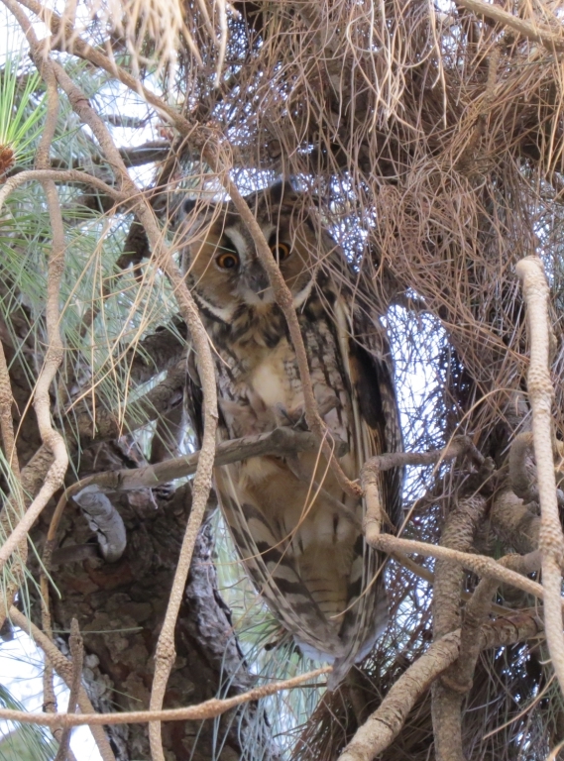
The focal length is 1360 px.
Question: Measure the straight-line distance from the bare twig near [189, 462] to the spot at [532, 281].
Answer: 0.311 m

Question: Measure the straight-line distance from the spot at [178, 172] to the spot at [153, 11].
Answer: 0.241 m

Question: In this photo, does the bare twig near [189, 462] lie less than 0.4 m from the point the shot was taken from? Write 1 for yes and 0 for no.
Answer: 0

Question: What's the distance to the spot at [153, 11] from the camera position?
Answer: 0.763 m

